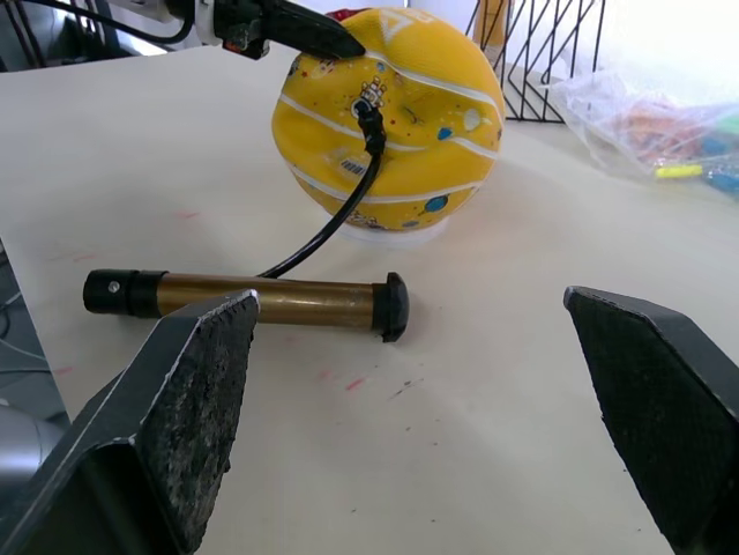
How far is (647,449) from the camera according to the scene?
0.246 feet

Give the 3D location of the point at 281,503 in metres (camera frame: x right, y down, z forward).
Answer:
(-0.042, 0.109, 0.212)

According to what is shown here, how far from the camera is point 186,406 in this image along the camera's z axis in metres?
0.07

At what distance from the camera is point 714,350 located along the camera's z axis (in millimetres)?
68

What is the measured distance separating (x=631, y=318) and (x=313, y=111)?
1.015 feet

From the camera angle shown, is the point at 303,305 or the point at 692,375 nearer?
the point at 692,375

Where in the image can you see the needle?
(366, 112)

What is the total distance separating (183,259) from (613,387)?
1.058 feet

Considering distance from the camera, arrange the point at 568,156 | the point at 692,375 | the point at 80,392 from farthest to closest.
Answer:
the point at 568,156 > the point at 80,392 > the point at 692,375

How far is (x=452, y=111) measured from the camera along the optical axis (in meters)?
0.31

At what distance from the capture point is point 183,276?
27.8 cm

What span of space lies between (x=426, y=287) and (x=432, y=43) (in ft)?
0.55

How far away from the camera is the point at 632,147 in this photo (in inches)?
18.87

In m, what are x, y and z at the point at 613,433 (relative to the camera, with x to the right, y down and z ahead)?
(0.047, 0.031, 0.086)

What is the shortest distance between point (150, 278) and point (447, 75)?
231 millimetres

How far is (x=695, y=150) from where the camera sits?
47.1 cm

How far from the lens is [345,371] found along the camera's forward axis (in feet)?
0.89

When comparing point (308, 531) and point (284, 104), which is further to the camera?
point (284, 104)
